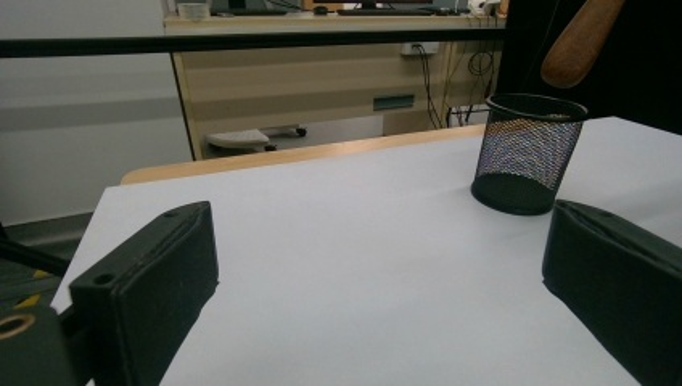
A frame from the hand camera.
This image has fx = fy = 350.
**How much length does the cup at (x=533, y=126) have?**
4.9 in, roughly.

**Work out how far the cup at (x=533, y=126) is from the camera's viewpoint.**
Maybe 11.7 in.

